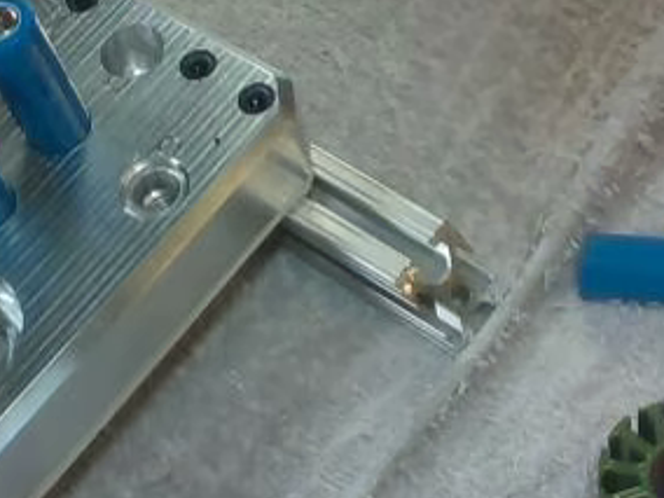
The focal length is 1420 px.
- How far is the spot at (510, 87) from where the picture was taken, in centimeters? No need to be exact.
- 45 cm
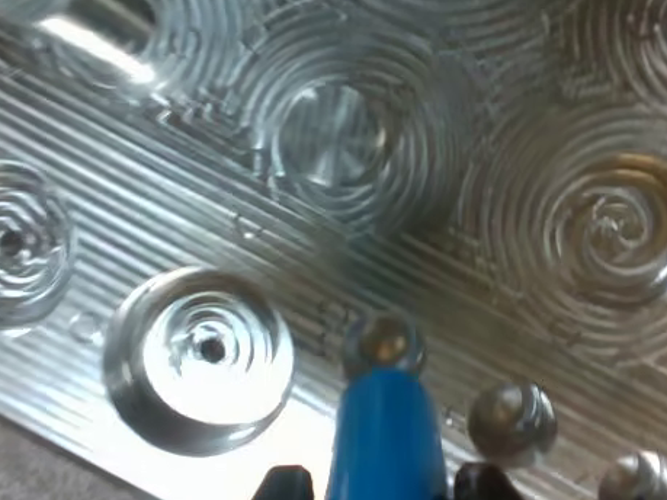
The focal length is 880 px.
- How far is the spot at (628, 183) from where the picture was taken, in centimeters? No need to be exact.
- 18 cm
